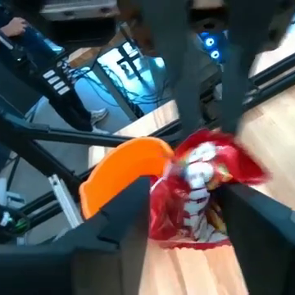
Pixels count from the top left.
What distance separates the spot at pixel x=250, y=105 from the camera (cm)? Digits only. 55.7
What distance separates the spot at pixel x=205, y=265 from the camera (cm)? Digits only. 40.5
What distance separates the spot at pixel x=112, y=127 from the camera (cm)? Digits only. 205.5
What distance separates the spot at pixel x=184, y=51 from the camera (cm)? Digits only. 10.7
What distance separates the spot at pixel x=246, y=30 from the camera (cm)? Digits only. 10.1
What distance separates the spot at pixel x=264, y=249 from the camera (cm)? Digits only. 6.9
